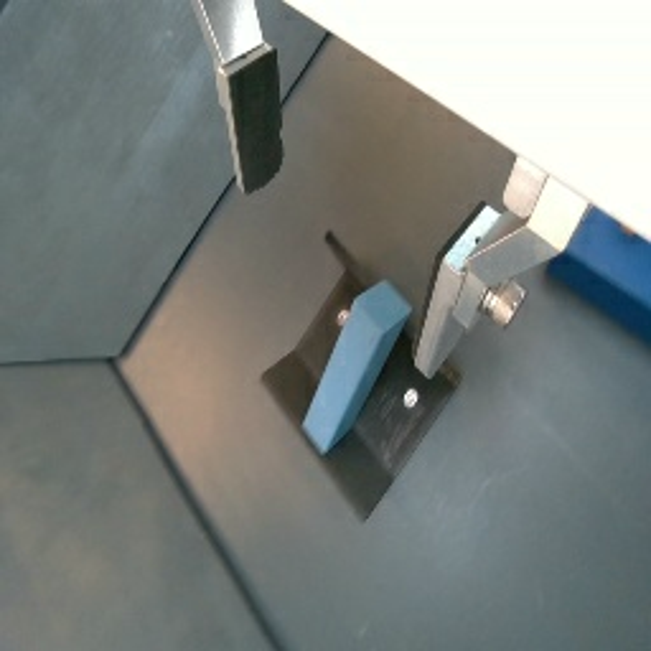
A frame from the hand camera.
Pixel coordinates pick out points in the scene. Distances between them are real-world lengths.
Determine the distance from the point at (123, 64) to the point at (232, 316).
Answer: approx. 19.5 cm
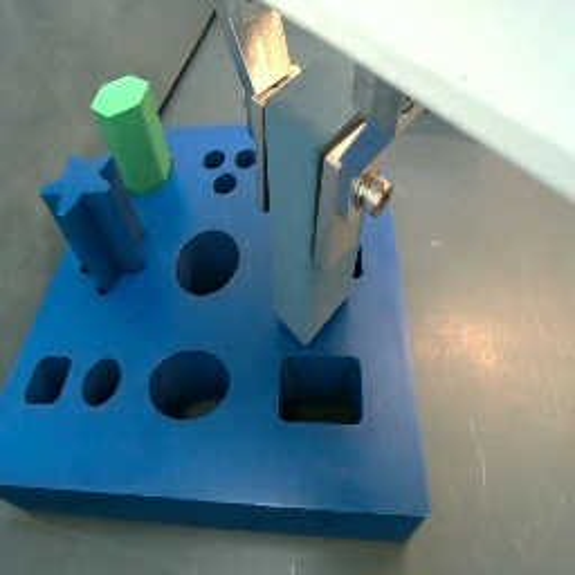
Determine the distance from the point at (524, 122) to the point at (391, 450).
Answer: approx. 13.2 cm
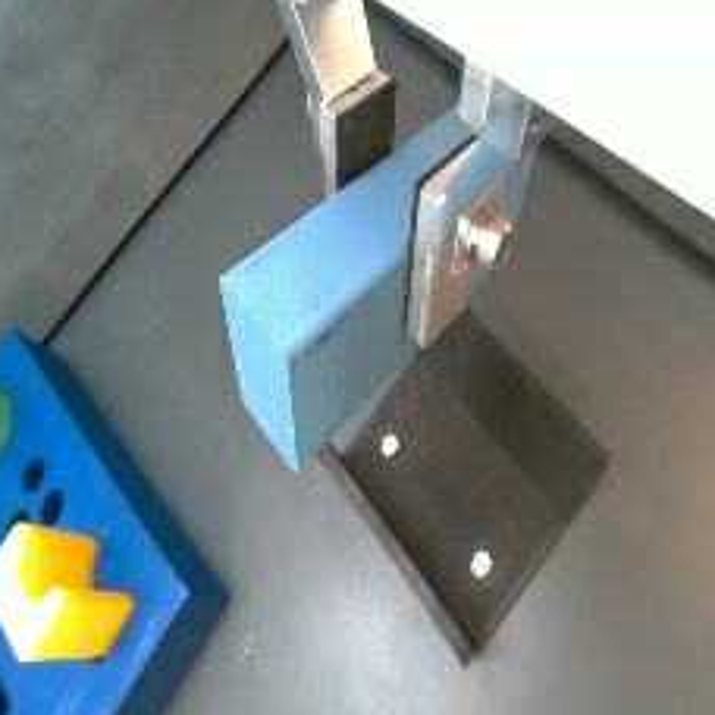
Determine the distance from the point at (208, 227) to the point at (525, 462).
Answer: approx. 28.7 cm
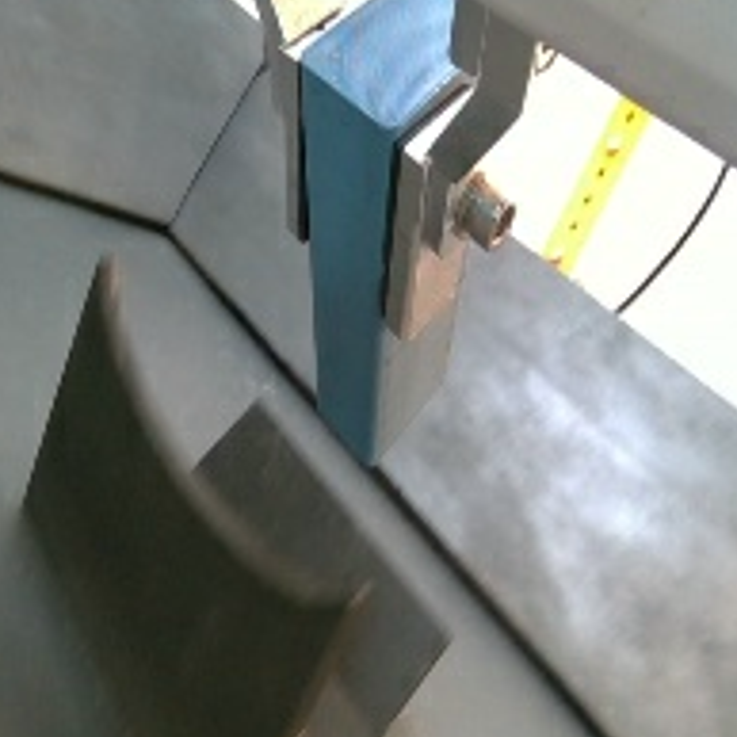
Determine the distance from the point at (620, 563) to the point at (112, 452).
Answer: approx. 29.2 cm
